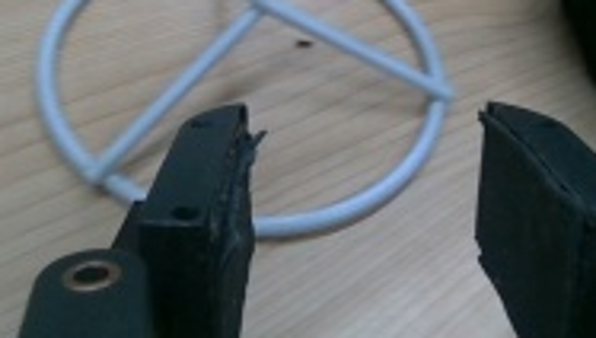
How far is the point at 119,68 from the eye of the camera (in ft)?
0.758

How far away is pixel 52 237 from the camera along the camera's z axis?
0.636ft

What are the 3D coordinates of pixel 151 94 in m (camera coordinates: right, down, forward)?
(-0.048, -0.025, 0.227)

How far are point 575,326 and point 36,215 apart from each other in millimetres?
160

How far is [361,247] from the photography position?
20.4cm

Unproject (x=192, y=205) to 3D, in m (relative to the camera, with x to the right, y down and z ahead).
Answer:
(-0.011, 0.004, 0.074)

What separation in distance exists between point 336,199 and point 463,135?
5.3cm

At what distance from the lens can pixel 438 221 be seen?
212 mm

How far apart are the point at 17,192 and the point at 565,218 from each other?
0.544 ft

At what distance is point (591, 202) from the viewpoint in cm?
7.5

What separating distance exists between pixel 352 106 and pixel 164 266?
0.553 feet

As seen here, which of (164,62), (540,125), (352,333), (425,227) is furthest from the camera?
(164,62)

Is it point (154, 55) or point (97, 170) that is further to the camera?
point (154, 55)

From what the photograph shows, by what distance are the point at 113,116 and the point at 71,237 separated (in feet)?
0.145

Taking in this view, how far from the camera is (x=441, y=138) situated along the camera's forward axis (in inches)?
9.11

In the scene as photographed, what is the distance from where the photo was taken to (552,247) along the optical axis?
0.260 ft

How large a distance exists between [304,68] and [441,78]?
48mm

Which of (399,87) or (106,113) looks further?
(399,87)

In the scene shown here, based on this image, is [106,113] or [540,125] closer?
[540,125]

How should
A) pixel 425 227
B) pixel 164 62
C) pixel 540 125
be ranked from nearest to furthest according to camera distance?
pixel 540 125, pixel 425 227, pixel 164 62

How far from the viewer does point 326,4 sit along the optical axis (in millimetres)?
262

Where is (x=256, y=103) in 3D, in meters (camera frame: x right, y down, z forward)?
(-0.014, -0.022, 0.230)

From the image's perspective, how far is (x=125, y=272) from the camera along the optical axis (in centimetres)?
6.9
